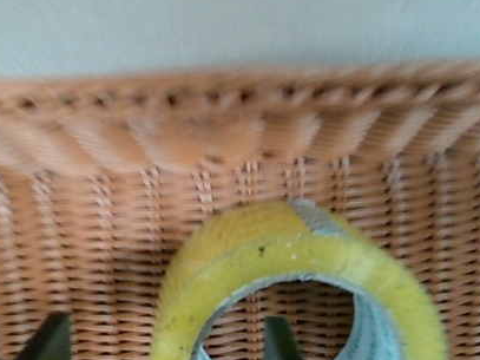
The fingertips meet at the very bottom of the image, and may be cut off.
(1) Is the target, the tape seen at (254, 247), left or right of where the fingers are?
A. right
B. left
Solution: A. right
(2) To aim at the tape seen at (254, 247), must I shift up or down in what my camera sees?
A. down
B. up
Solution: B. up
